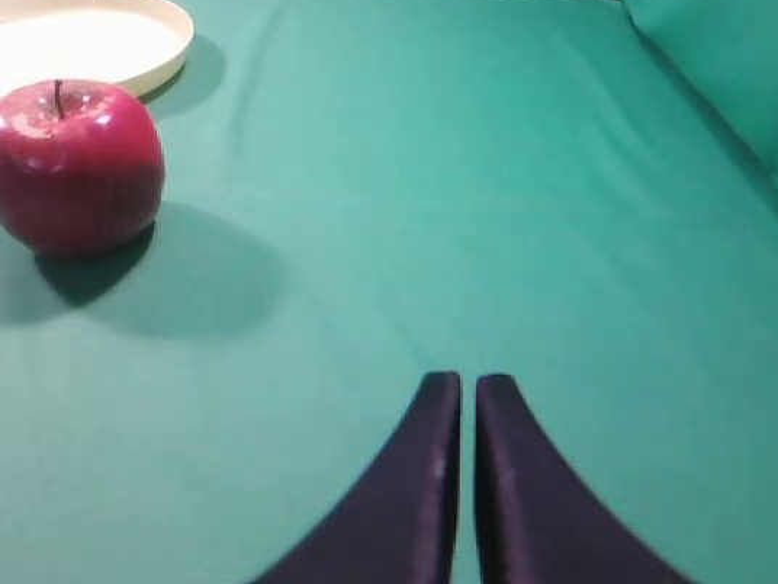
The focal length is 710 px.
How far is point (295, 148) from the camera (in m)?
0.428
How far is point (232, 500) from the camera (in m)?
0.248
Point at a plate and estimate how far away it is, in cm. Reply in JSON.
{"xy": [127, 38], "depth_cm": 51.7}
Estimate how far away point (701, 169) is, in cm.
44.7
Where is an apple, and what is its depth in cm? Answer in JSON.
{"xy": [82, 159], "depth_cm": 29.8}
